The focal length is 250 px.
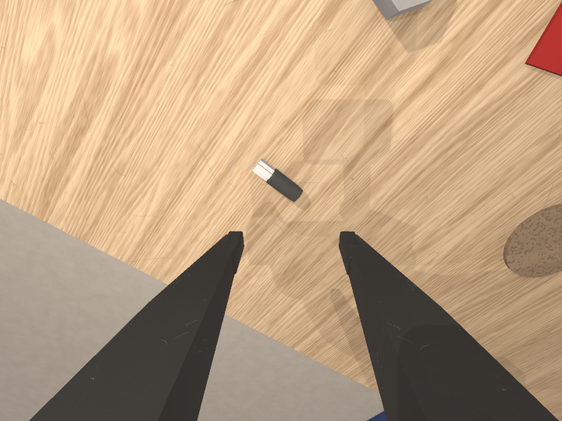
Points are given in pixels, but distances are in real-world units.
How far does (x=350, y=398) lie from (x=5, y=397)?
2.236m

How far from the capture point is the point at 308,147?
8.23 inches

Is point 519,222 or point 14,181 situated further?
point 519,222

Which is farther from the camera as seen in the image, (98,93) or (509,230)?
(509,230)

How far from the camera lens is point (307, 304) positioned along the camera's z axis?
28.8cm

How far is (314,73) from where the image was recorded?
185 mm

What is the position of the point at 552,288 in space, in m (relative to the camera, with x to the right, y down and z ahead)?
(0.308, 0.088, 0.280)

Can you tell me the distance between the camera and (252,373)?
1506mm

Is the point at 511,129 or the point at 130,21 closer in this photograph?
the point at 130,21

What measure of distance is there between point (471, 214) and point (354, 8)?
0.677ft

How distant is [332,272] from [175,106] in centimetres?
21.7

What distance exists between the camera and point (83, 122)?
19.9 cm

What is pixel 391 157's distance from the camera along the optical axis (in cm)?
21.3

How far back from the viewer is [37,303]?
1.242 metres

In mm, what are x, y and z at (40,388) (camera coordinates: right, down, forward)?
(-1515, 1126, 1559)

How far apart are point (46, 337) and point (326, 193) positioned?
188.1 centimetres

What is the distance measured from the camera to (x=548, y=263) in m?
0.260

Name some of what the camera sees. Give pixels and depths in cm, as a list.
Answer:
- plug [278,180]: 20.7 cm
- coaster [536,244]: 24.9 cm
